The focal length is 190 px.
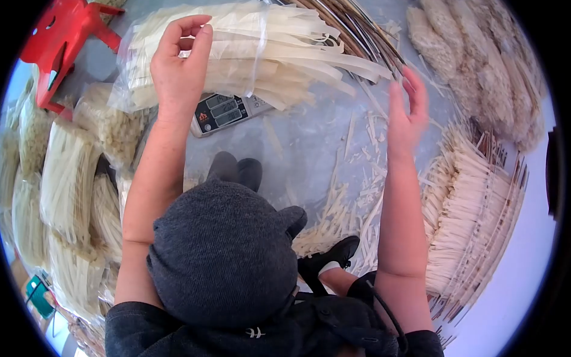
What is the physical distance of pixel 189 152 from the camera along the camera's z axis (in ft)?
1.610

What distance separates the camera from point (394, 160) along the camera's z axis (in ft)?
0.770

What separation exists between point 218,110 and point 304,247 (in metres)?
0.539

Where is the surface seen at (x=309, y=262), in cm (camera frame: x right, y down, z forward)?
(9.3, 32.5, 66.0)

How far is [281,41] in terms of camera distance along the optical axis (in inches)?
8.99

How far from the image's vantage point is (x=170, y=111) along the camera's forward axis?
16.3 cm

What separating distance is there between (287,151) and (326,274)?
1.418 feet

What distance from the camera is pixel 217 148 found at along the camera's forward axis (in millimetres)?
514

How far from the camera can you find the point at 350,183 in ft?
2.107

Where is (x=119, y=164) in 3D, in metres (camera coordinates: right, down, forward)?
(-0.457, -0.035, 0.356)

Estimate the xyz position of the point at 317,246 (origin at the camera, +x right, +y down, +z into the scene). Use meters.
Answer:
(0.123, 0.257, 0.661)

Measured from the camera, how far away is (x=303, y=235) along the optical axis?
633 mm

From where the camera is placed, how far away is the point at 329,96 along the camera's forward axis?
0.542 metres

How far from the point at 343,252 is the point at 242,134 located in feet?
1.794

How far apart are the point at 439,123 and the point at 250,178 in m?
0.969

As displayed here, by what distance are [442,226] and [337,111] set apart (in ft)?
2.809

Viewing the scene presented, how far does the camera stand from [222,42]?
22.0 centimetres

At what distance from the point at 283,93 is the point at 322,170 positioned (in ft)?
1.077
